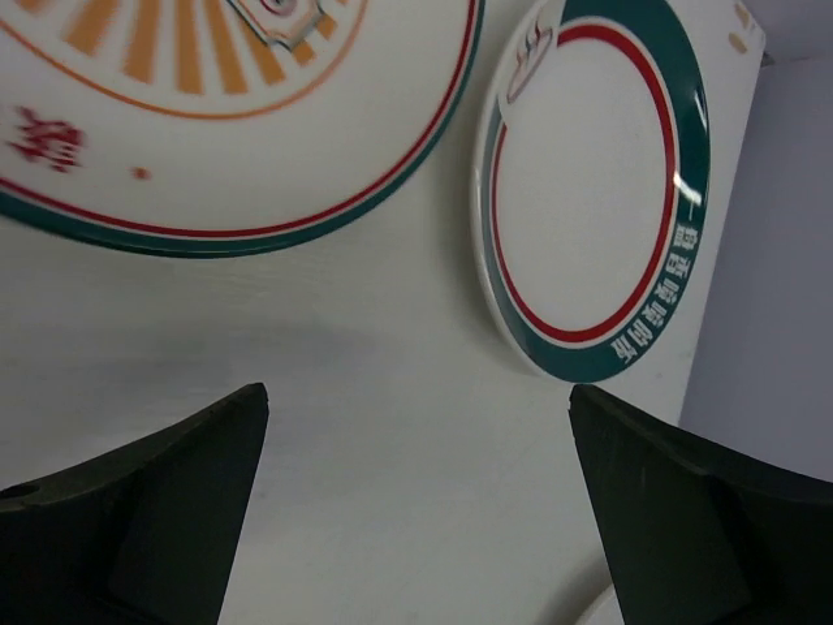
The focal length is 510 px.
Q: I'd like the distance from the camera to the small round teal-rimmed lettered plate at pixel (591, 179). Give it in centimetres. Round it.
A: 28
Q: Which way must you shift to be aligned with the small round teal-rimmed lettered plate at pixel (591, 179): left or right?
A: right
